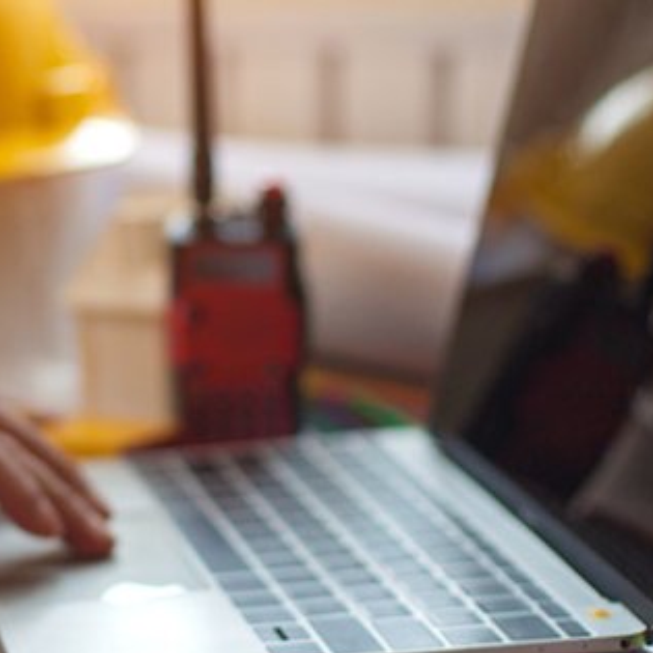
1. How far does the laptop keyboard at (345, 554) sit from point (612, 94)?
~0.216 m
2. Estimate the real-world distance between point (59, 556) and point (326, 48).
~0.842 m
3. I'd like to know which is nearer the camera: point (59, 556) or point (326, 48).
Point (59, 556)
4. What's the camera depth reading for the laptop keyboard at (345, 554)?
~1.088 m
